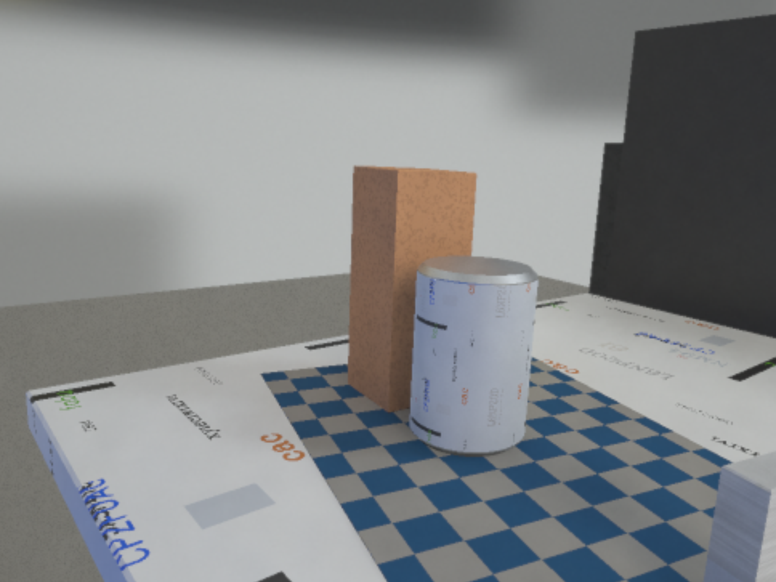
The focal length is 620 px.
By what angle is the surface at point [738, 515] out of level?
~90 degrees

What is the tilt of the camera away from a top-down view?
~77 degrees

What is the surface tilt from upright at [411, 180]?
~1 degree

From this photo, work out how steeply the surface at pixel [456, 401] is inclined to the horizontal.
~90 degrees

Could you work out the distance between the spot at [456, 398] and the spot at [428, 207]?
~128 millimeters

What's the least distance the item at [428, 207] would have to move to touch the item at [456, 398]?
~12 millimeters

